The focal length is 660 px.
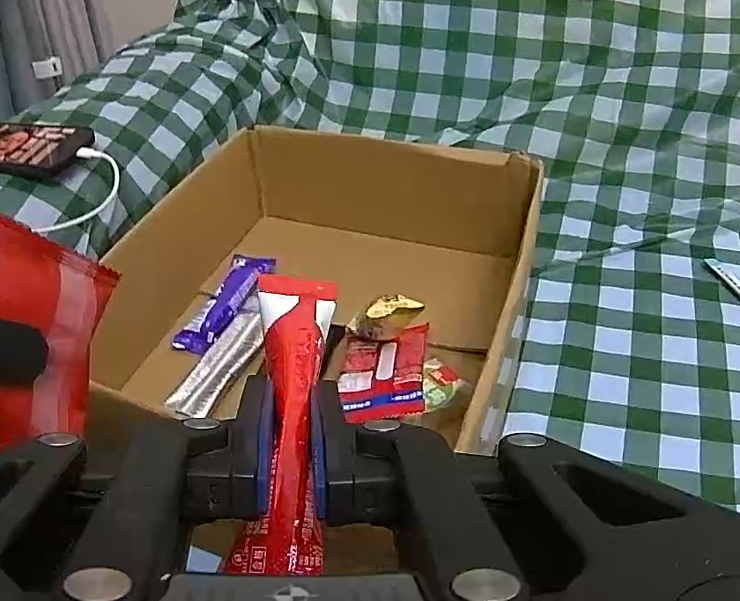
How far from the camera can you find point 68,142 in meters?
0.526

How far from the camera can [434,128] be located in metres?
0.796

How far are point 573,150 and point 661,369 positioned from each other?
29.5 centimetres

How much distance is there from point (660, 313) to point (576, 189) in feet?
0.661

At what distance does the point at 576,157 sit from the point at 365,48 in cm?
31.3

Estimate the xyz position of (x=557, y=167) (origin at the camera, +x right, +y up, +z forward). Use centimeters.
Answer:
(21.3, 14.6, 71.3)

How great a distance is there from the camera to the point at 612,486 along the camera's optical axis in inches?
3.23

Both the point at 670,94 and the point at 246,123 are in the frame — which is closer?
the point at 670,94

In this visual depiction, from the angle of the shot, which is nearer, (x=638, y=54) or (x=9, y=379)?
(x=9, y=379)

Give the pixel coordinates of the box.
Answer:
[521, 223]

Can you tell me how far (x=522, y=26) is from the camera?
2.448 feet

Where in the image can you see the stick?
[296, 355]

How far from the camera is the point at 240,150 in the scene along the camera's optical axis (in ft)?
1.980

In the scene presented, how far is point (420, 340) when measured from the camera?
0.477 m

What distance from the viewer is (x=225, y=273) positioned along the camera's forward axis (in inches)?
23.37

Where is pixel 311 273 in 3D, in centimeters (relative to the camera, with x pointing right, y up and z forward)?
(-5.3, 2.5, 59.4)

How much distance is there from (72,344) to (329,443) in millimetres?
145

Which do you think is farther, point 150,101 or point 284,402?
point 150,101

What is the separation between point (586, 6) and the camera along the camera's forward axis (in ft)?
2.328
